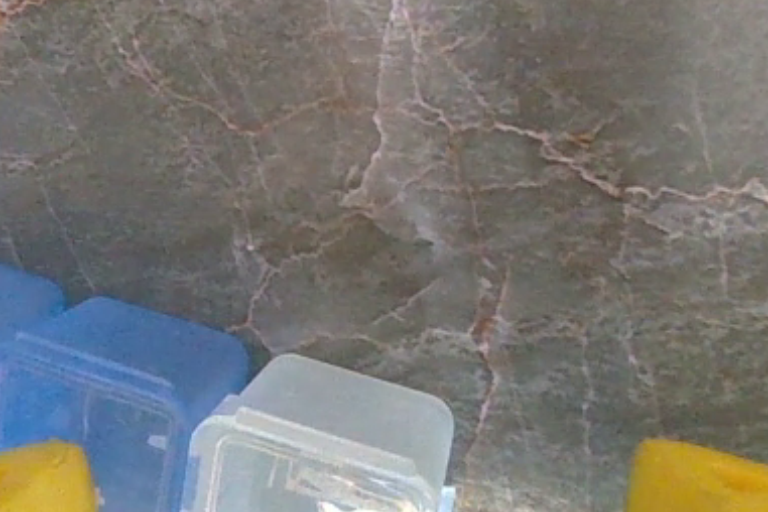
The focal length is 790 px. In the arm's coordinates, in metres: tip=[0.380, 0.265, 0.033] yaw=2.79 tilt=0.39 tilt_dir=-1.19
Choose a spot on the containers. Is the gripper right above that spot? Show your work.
Containers: pixel (9, 412)
Spot straight below the gripper: (359, 479)
Error right in the picture ~ -0.043 m
Error up in the picture ~ 0.007 m
Picture right, in the arm's axes = (cos(yaw), sin(yaw)) = (cos(2.79), sin(2.79)) = (-0.939, 0.344)
Picture up, in the arm's axes = (-sin(yaw), cos(yaw)) = (-0.344, -0.939)
Move = error right * picture right + error up * picture up = -0.043 * (-0.939, 0.344) + 0.007 * (-0.344, -0.939) = (0.038, -0.021) m
Goal = tip + move = (0.380, 0.265) + (0.038, -0.021) = (0.418, 0.244) m
Distance to move = sqrt(0.038**2 + (-0.021)**2) = 0.043 m
Lined up (within 0.02 m)? 0.043 >= 0.02, so no
